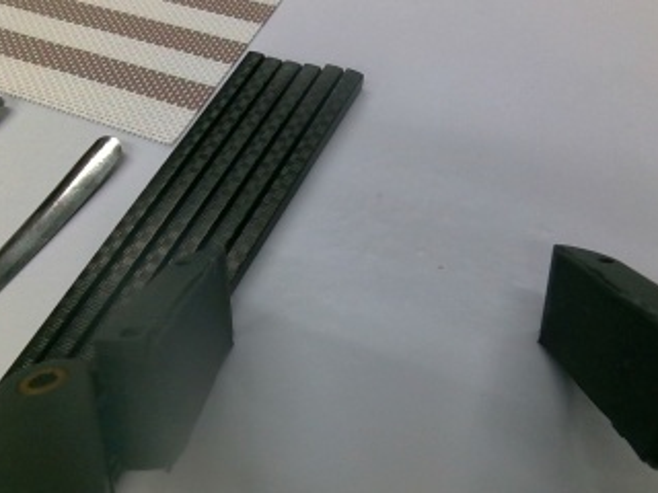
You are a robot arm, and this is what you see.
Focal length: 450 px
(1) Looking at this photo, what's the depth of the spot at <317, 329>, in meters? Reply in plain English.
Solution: It's roughly 0.106 meters from the lens.
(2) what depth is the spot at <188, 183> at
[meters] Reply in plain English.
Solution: 0.122 meters.
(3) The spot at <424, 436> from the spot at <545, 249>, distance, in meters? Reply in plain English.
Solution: About 0.058 meters apart.
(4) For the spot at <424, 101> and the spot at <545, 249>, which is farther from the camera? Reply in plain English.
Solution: The spot at <424, 101> is the more distant one.
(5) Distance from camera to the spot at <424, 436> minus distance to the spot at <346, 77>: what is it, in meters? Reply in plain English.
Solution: Approximately -0.045 meters.
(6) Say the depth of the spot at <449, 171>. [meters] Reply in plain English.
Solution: Maybe 0.127 meters.
